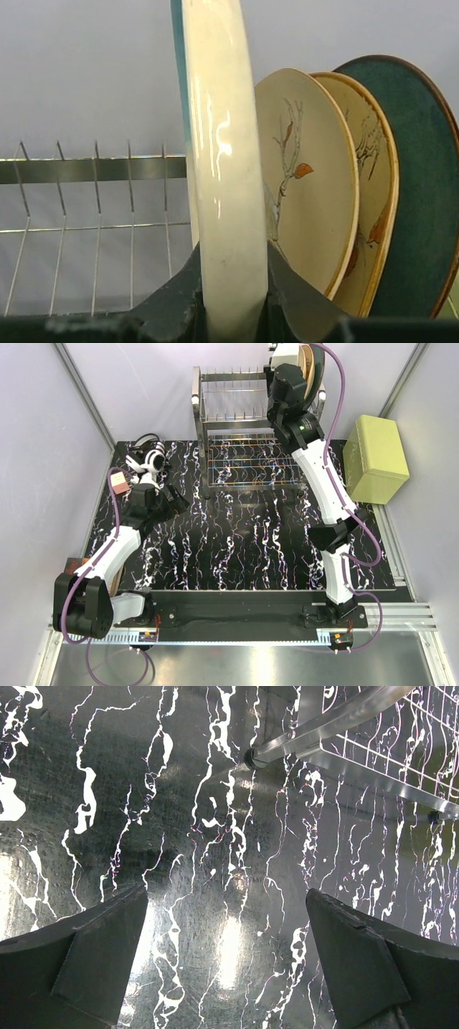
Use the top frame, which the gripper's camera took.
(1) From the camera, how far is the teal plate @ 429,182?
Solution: 19.6 cm
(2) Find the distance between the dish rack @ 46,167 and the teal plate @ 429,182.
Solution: 31.4 cm
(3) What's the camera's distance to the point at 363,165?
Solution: 21.5 cm
